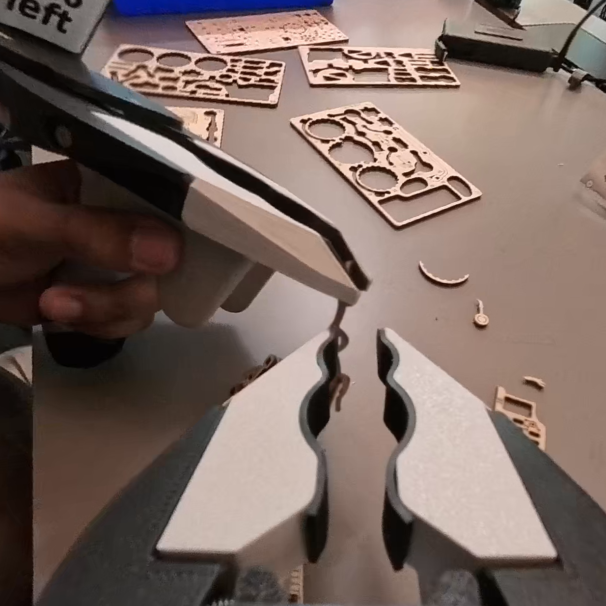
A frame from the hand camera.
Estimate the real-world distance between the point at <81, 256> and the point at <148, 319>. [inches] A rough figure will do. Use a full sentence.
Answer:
distance from the point at <81, 256> to the point at <148, 319> is roughly 2 inches
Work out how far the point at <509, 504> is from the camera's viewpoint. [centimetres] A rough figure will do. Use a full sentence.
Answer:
The estimated depth of the point at <509, 504> from the camera is 6 centimetres.
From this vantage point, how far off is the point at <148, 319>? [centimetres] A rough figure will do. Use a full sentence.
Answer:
The camera is separated from the point at <148, 319> by 21 centimetres.
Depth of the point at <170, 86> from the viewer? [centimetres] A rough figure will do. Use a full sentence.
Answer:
Measured from the camera, the point at <170, 86> is 43 centimetres away.
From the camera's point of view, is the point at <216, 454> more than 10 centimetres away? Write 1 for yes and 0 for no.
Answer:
0
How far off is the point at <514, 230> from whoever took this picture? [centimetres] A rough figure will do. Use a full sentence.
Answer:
The point at <514, 230> lies at roughly 30 centimetres from the camera.
